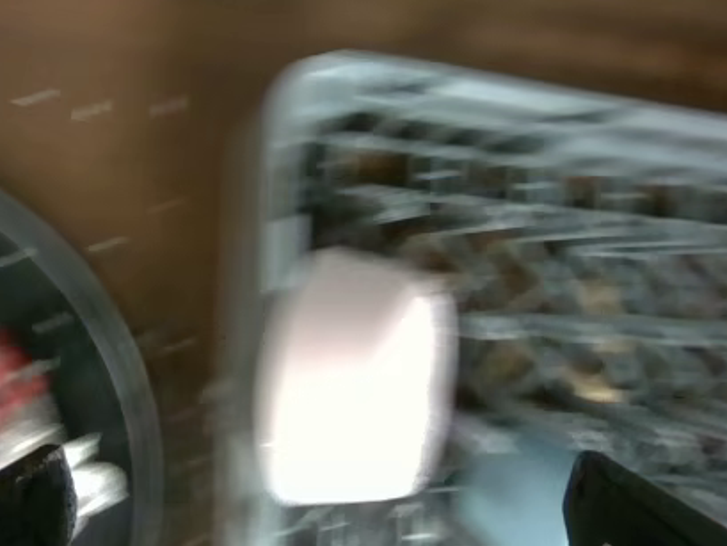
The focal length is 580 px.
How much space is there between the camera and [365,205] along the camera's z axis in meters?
0.338

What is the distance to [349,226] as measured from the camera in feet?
1.102

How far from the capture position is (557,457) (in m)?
0.315

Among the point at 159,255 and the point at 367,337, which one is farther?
the point at 159,255

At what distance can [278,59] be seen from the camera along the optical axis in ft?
1.082

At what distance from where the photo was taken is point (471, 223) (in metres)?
0.363

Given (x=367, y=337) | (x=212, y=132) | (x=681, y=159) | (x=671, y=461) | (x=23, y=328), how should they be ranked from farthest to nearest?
(x=671, y=461) → (x=681, y=159) → (x=212, y=132) → (x=23, y=328) → (x=367, y=337)

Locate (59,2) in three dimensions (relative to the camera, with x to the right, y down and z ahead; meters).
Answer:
(-0.161, -0.143, 0.289)

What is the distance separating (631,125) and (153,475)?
0.308 meters

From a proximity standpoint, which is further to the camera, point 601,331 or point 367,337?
point 601,331

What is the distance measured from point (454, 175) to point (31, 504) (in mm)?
308

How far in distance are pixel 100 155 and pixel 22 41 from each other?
0.229ft

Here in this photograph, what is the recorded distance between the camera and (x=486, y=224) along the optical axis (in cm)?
36.6

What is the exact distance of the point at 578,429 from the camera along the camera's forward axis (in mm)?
303

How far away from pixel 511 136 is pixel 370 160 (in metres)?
0.086

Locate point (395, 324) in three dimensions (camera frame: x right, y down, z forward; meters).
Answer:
(0.012, 0.020, 0.227)

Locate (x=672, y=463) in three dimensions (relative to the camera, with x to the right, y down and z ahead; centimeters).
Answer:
(21.0, 13.0, 41.4)

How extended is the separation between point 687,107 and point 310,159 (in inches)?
11.55

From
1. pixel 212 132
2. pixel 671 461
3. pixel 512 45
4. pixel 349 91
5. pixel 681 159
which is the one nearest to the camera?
pixel 349 91

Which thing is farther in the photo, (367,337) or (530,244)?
(530,244)

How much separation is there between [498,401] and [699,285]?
171mm

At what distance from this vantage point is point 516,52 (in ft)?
1.265

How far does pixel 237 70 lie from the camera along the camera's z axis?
321 millimetres
